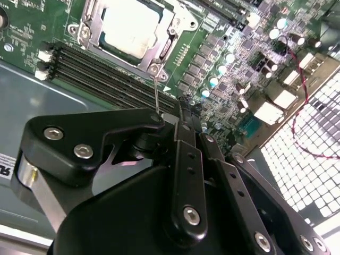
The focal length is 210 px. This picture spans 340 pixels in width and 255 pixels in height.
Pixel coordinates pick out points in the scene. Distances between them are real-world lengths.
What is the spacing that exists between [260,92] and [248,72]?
25 mm

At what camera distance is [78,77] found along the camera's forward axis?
21.5cm

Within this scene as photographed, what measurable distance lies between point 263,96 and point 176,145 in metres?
0.15

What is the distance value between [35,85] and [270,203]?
0.745ft

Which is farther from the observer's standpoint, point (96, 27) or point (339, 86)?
point (96, 27)

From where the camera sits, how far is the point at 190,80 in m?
0.21

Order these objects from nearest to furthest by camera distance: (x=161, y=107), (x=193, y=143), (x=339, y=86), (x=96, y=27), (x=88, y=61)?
(x=193, y=143) → (x=339, y=86) → (x=96, y=27) → (x=88, y=61) → (x=161, y=107)

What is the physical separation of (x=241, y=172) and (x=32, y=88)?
0.676 ft

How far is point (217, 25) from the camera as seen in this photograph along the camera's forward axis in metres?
0.18

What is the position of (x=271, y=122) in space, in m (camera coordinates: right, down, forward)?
(0.098, -0.004, 0.202)

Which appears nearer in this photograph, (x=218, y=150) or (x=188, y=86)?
(x=218, y=150)

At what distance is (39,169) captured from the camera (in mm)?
70

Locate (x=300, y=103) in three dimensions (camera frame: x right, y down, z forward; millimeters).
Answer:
(118, -21, 188)

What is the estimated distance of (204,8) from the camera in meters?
0.18

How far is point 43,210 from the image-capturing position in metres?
0.08

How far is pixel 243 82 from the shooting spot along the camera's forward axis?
213 millimetres

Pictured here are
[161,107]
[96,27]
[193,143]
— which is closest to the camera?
[193,143]

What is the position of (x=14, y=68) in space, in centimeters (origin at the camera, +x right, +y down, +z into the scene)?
(-15.7, -5.8, 21.1)

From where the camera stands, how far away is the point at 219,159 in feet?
0.35

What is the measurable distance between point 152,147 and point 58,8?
0.16 meters

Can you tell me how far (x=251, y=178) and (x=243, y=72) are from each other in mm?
134

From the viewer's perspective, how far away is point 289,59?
198mm

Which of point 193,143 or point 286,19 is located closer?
point 193,143
